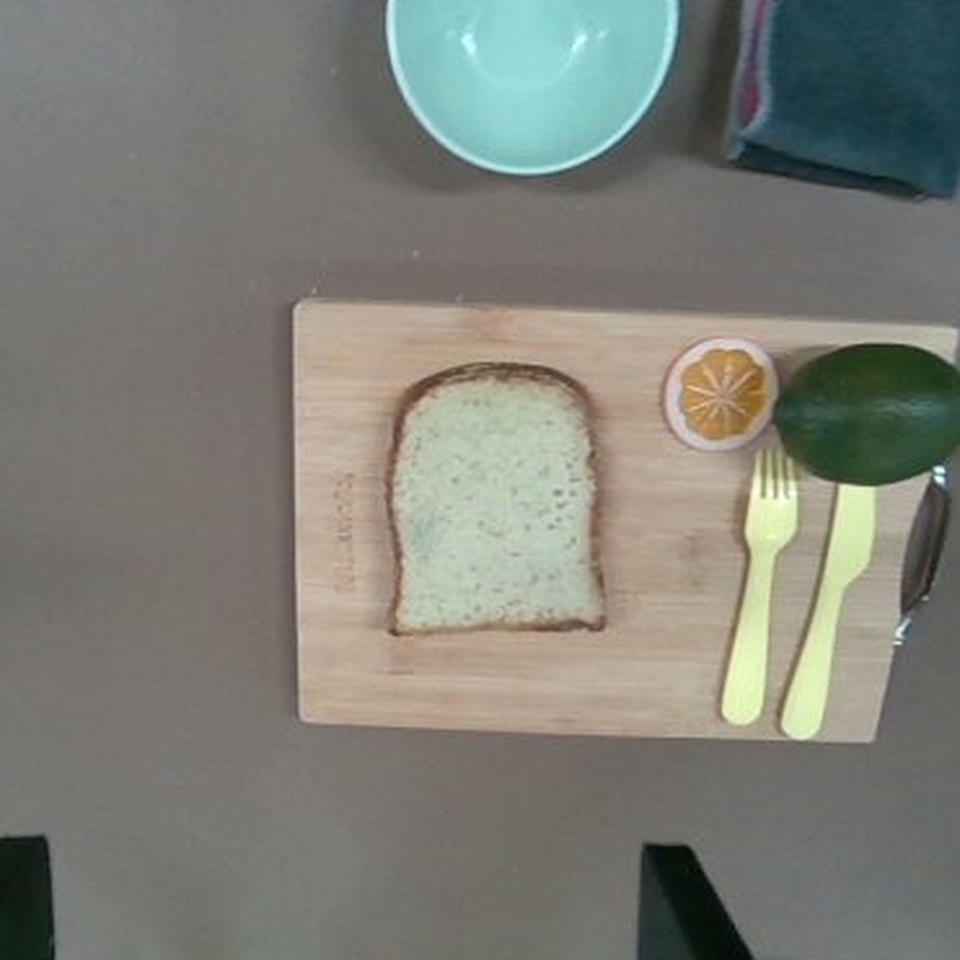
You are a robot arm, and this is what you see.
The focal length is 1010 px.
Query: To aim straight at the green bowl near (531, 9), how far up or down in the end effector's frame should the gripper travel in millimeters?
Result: Up by 249 mm.
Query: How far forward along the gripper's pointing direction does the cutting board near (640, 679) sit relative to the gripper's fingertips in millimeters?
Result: 387 mm.
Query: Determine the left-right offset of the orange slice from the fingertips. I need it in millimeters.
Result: Right by 163 mm.
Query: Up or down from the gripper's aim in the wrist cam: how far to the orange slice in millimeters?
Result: Up by 80 mm.
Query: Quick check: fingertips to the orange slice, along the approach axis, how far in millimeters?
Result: 344 mm.
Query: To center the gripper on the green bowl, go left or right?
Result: Right.
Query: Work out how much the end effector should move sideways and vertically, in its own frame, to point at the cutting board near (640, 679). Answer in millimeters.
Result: Right by 137 mm; down by 84 mm.
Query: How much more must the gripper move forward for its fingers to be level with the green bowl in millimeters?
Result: 317 mm.
